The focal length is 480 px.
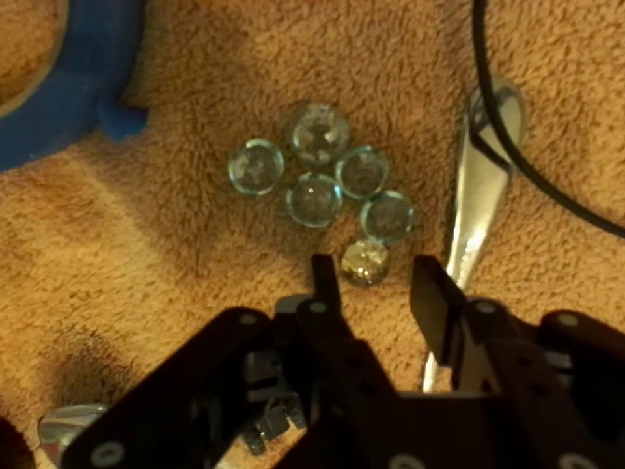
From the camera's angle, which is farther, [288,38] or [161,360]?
[161,360]

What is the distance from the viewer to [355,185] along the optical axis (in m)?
0.165

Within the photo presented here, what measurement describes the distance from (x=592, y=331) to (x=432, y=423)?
0.055m

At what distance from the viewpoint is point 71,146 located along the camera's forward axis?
0.505ft

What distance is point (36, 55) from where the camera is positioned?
14.3 centimetres

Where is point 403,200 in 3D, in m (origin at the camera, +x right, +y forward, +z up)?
(0.031, 0.169, 0.012)

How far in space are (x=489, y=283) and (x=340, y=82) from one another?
93mm

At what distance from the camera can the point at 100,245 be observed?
0.534 feet

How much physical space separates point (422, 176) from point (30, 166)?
133mm

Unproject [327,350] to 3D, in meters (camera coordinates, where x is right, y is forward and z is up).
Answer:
(0.003, 0.100, -0.024)

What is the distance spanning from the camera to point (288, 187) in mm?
165

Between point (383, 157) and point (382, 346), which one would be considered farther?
point (382, 346)

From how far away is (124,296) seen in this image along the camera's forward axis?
0.558 ft

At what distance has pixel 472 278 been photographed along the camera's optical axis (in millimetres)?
183

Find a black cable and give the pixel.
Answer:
(568, 202)

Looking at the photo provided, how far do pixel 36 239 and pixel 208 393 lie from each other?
0.340ft

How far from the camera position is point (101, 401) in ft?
0.595

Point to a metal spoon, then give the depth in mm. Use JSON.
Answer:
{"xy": [476, 189], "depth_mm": 171}

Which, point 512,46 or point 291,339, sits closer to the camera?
point 291,339
